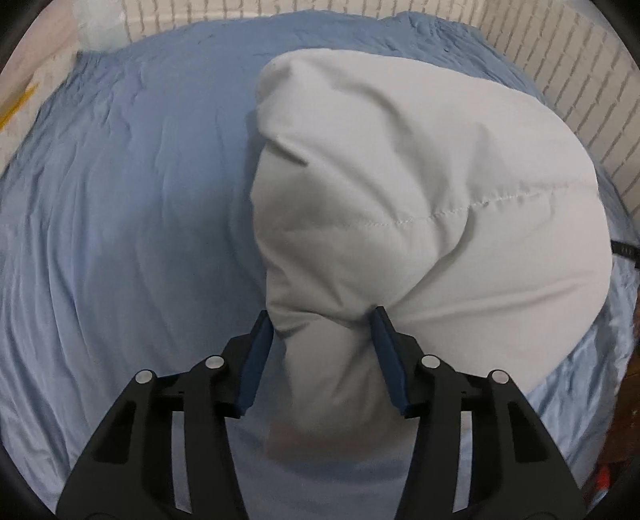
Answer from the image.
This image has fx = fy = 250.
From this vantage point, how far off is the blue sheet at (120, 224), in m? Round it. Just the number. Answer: 0.20
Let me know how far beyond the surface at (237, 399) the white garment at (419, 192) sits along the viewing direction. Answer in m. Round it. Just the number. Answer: 0.04
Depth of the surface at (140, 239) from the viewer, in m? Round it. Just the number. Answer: 0.20
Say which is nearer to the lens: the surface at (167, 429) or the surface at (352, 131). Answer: surface at (167, 429)
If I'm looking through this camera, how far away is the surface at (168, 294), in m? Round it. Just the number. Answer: 0.17
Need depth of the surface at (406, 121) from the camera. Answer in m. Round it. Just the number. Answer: 0.11
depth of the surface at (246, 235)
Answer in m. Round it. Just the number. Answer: 0.22
